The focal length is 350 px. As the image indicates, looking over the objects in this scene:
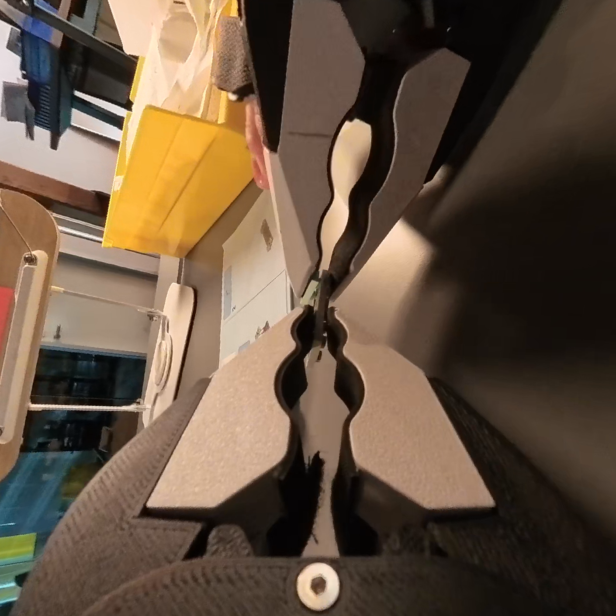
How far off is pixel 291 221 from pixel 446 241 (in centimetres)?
6.6

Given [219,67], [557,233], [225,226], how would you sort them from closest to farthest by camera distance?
[557,233] → [219,67] → [225,226]

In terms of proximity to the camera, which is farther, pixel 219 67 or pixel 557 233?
pixel 219 67

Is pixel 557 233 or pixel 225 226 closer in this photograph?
pixel 557 233

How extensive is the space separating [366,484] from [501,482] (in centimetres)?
2.6

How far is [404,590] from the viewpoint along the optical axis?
0.04m

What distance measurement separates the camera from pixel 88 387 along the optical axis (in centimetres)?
402.4

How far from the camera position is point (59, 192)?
2.64 metres

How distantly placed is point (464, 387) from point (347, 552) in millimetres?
97

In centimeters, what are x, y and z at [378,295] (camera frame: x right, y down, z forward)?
(3.6, -0.5, 17.7)

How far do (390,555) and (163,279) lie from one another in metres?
0.66

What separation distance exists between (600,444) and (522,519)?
54mm

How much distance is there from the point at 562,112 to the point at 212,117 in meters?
0.27

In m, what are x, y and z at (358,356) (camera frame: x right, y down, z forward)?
(0.015, 0.015, 0.103)

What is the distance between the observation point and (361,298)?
0.616 ft

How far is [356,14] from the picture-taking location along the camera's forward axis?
130 millimetres

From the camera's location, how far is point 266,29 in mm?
109

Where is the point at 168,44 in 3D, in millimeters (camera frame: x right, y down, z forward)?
(-130, -246, 372)

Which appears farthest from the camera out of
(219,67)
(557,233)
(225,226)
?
(225,226)

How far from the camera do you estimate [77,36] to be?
2.567ft

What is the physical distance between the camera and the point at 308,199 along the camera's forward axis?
0.14m

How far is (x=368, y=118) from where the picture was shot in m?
0.14
